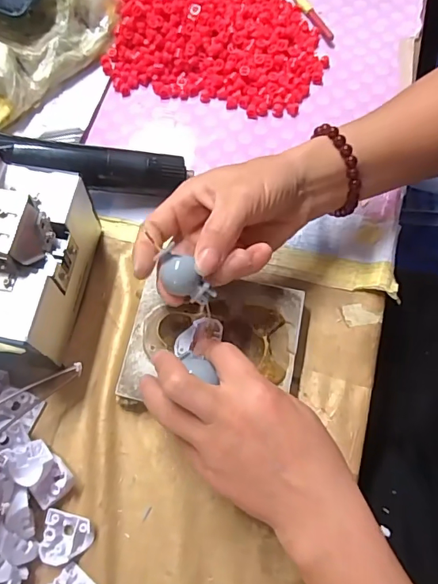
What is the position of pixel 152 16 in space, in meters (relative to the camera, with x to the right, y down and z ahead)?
(-0.068, -0.265, 0.449)

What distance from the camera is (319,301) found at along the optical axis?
366 mm

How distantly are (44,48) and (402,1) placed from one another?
1.187 feet

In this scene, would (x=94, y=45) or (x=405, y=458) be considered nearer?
(x=405, y=458)

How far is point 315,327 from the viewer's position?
1.177 feet

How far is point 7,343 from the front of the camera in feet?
0.87

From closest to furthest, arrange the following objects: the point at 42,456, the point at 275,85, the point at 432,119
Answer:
1. the point at 42,456
2. the point at 432,119
3. the point at 275,85

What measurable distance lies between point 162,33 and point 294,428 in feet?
1.28

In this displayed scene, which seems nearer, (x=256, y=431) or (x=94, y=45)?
(x=256, y=431)

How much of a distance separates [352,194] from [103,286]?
19.7 centimetres

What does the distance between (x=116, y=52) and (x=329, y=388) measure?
1.216ft

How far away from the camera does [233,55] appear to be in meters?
0.44

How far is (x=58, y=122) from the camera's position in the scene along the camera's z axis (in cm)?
42.6

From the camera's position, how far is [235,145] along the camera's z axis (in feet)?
1.38

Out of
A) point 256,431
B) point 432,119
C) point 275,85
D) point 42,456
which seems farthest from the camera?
point 275,85

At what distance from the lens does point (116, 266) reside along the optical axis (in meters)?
0.37

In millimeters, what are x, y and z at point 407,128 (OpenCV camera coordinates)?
(120, -106, 322)

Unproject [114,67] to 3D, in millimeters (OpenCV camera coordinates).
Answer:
(-107, -220, 450)

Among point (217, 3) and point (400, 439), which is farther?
point (217, 3)

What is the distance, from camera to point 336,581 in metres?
0.23

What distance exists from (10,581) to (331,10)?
0.57 m

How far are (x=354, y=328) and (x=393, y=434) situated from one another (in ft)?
0.37

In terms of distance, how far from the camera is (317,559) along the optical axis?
0.23 m
